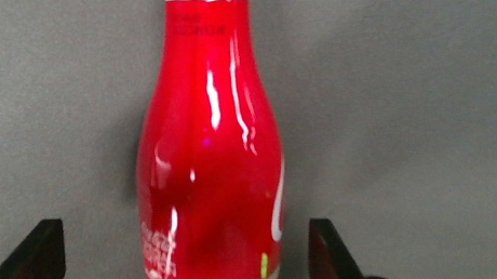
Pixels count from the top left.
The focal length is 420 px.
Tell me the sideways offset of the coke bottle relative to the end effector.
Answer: 1.0cm right
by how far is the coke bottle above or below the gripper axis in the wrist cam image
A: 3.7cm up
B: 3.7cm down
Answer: A: 3.7cm up
